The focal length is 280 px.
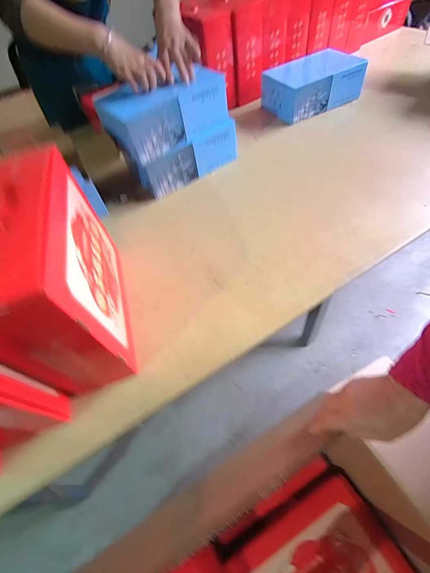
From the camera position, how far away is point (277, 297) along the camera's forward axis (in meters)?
0.558

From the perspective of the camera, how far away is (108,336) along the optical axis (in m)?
0.426

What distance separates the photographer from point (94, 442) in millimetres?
446

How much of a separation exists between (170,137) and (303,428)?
70.4 centimetres

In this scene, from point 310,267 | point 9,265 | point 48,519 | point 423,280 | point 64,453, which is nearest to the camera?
point 9,265

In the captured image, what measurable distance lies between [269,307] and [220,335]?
11.3 centimetres

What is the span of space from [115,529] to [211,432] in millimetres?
411

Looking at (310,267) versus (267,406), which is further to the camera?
(267,406)

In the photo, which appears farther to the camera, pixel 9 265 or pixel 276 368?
pixel 276 368

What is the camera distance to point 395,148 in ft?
2.550

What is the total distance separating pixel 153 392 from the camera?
0.484 m

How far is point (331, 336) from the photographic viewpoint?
1.193 m

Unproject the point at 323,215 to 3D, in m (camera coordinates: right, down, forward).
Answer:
(0.265, -0.172, 0.673)

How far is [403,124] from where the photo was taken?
2.789ft

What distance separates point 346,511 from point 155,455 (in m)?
0.651

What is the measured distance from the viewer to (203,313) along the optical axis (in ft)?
1.870

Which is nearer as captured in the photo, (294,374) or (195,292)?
(195,292)

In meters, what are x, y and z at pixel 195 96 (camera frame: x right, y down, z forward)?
(-0.049, -0.471, 0.687)

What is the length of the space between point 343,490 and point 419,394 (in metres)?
0.480

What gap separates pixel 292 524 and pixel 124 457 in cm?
64.2

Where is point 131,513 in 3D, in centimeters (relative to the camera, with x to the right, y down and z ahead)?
(-27.4, 74.4, 90.6)

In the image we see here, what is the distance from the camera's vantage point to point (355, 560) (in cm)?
56.9

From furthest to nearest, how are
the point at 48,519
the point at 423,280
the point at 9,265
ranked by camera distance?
the point at 423,280, the point at 48,519, the point at 9,265
